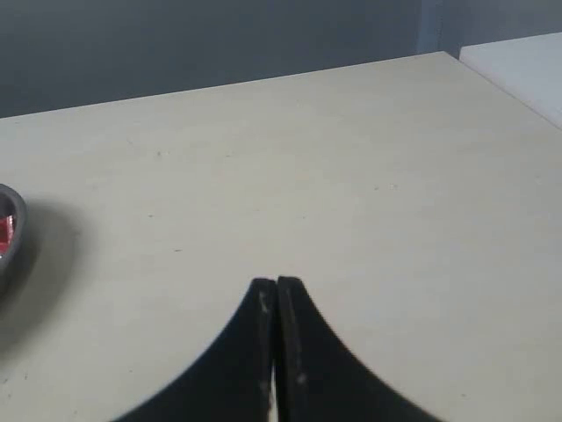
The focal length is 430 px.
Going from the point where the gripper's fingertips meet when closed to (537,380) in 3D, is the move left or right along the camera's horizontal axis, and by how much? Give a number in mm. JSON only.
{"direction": "right", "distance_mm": 157}

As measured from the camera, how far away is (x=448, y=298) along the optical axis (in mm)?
315

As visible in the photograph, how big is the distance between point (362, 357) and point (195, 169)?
276 mm

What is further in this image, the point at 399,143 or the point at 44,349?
the point at 399,143

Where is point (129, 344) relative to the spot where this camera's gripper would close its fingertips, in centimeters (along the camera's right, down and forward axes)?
(-10.6, 7.5, 18.7)

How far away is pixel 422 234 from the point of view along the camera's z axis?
0.37 meters

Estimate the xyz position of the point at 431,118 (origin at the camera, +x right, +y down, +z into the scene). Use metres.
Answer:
(0.179, -0.088, 0.515)

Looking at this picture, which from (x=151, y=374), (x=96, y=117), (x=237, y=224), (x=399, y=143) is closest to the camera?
(x=151, y=374)

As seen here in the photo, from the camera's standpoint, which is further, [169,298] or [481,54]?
[481,54]

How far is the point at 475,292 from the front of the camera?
31.8cm

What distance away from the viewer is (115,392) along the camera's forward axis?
280 mm

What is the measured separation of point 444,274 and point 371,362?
96 mm

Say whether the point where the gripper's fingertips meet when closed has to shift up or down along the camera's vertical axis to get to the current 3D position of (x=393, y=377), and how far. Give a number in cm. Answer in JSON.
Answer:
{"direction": "down", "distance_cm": 8.4}

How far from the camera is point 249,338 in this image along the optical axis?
8.4 cm

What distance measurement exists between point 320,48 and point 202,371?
0.76 metres

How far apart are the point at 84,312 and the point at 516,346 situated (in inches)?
12.07

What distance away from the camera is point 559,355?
10.82 inches

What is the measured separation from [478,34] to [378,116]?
378 mm

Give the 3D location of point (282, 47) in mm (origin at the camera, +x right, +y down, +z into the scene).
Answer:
(4, -252, 756)

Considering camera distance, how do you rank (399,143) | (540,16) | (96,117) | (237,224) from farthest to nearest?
(540,16) > (96,117) > (399,143) > (237,224)

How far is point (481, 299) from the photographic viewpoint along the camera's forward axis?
1.027 feet

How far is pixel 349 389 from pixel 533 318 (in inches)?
11.24

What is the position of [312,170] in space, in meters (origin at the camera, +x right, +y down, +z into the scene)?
(0.034, -0.023, 0.454)

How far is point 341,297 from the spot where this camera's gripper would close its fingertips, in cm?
21.5

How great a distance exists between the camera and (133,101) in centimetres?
62.9

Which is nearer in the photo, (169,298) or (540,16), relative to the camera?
(169,298)

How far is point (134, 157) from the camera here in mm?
506
